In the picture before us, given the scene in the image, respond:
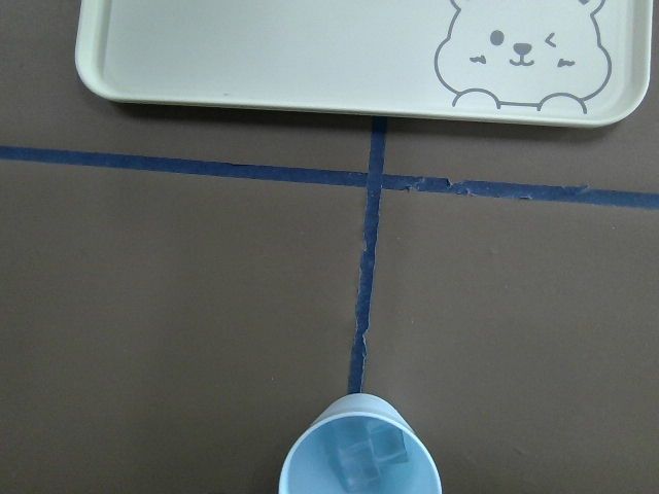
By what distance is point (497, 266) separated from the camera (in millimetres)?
306

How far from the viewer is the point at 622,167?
30.4 centimetres

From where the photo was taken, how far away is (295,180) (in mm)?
322

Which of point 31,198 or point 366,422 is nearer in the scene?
point 366,422

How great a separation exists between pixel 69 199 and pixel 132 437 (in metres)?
0.170

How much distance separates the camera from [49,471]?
1.057ft

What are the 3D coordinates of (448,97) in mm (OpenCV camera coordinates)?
(78, -98, 315)

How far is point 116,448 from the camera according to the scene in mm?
319

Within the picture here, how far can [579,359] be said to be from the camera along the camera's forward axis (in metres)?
0.298

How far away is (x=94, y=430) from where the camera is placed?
1.055 ft

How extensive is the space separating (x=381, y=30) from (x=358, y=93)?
0.152ft

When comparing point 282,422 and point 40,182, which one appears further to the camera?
point 40,182

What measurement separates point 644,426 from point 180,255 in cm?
31.5

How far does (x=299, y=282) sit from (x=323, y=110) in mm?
115

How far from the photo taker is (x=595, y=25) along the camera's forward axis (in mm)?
311

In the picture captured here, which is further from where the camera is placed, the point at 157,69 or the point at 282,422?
the point at 157,69

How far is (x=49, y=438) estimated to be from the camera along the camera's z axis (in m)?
0.324

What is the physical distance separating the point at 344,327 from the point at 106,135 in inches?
8.44

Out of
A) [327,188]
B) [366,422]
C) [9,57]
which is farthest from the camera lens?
[9,57]

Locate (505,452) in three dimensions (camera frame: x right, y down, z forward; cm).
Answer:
(10.9, 13.0, 29.8)

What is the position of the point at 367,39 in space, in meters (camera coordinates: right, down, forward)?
(0.025, -0.140, 0.323)

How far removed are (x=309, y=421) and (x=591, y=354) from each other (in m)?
0.183

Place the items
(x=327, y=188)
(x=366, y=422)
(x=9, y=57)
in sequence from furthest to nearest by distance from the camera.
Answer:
(x=9, y=57)
(x=327, y=188)
(x=366, y=422)
